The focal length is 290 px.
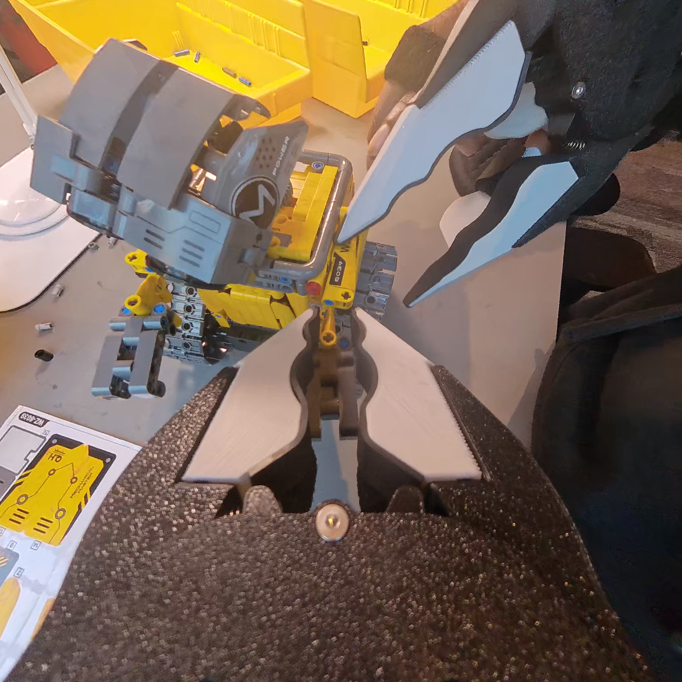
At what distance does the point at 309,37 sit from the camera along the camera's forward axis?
348 mm

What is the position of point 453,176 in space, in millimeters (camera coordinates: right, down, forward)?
(134, -197, 343)

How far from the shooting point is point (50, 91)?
0.403 metres

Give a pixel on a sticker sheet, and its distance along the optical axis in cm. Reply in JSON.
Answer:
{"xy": [48, 479], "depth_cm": 19.2}

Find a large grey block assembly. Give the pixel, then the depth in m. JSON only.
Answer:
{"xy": [147, 147], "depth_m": 0.089}

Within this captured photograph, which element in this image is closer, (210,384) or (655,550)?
(210,384)

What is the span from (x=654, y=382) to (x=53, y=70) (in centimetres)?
78.3

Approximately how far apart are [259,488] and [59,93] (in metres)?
0.636

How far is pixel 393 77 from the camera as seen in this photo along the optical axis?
14.5cm

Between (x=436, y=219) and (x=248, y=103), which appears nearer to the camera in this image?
(x=248, y=103)

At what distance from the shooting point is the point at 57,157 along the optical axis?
9.4 cm

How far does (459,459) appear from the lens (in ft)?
0.221

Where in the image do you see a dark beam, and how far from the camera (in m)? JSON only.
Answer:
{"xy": [328, 387], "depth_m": 0.131}

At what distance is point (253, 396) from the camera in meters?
0.084

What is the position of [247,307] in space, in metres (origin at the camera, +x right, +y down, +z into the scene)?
(-0.055, -0.020, 0.168)

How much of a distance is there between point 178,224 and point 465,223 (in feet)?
0.509

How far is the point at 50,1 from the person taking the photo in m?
0.346

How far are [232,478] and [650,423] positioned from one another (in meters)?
0.202

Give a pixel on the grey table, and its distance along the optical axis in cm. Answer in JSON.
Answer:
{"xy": [479, 332], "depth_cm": 25.3}

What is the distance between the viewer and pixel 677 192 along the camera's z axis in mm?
1426

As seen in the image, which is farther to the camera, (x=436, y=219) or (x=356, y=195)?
(x=436, y=219)
